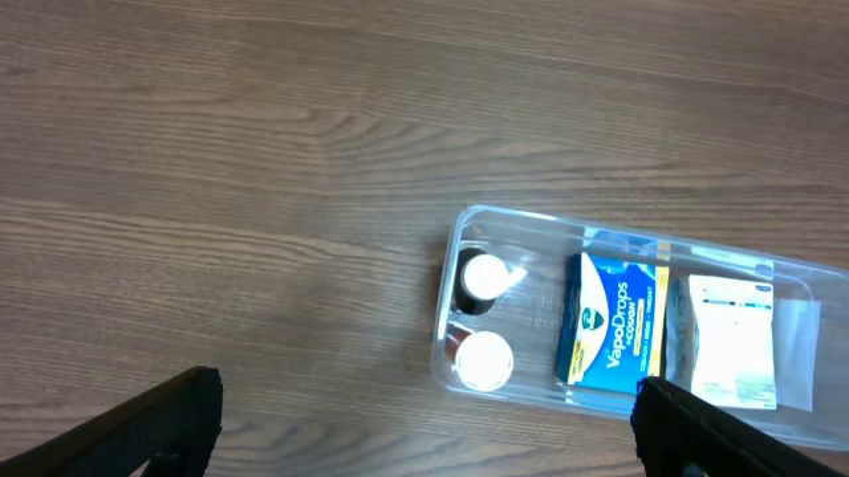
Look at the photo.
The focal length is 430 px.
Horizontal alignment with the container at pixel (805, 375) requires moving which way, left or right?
right
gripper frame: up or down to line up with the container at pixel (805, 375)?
down
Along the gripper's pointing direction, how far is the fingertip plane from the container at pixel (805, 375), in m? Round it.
0.19 meters
